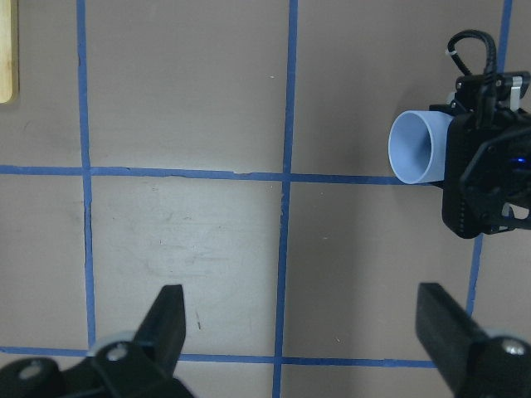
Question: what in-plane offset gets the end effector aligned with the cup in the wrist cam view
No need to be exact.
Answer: Move 14 cm to the right and 4 cm up.

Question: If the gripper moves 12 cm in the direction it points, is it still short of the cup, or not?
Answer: yes

